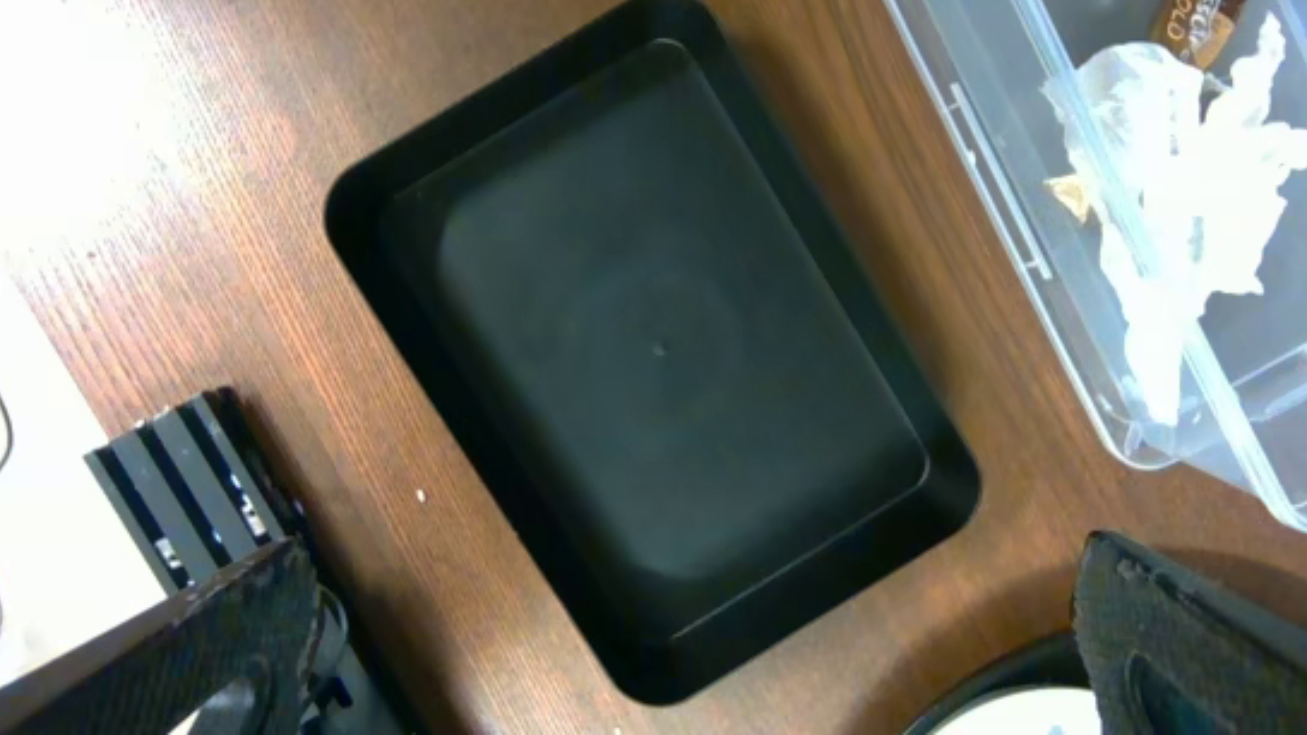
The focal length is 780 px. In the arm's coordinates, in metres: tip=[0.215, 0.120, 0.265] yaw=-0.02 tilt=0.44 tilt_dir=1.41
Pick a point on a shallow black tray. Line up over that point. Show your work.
Shallow black tray: pixel (587, 238)
Spot straight below the gripper: (664, 362)
Error right in the picture ~ -0.036 m
Error up in the picture ~ 0.057 m
Picture right, in the arm's axes = (cos(yaw), sin(yaw)) = (cos(-0.02), sin(-0.02)) = (1.000, -0.020)
Picture up, in the arm's axes = (-sin(yaw), cos(yaw)) = (0.020, 1.000)
Move = error right * picture right + error up * picture up = -0.036 * (1.000, -0.020) + 0.057 * (0.020, 1.000) = (-0.035, 0.058) m
New position = tip + move = (0.215, 0.120) + (-0.035, 0.058) = (0.180, 0.178) m
Distance to move = sqrt((-0.035)**2 + 0.058**2) = 0.068 m
Lined up before the move (within 0.02 m)? 0.068 >= 0.02, so no
